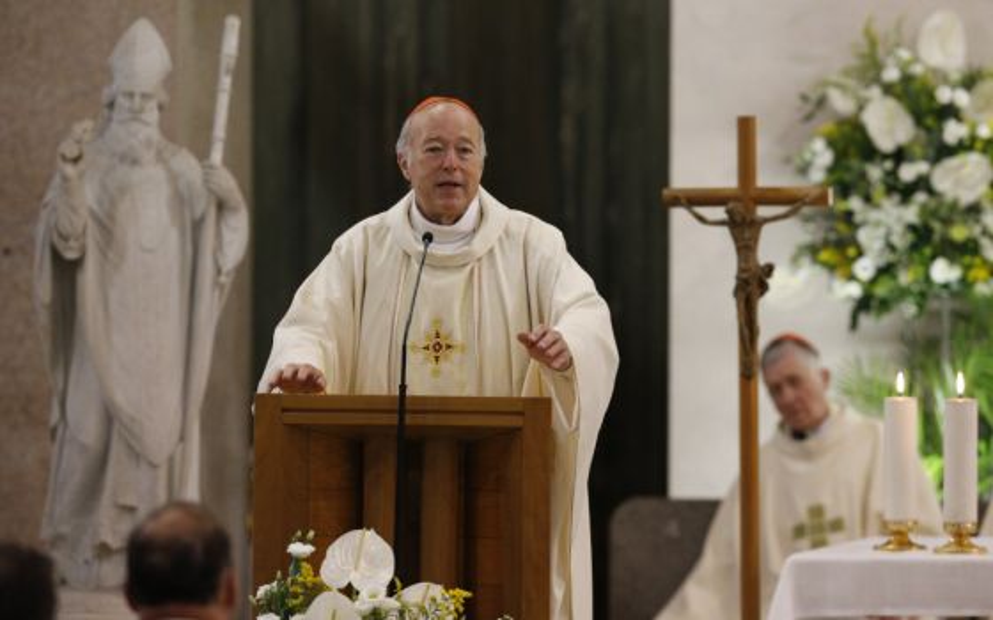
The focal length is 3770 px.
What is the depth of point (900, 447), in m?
10.022
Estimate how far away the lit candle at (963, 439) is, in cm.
989.1
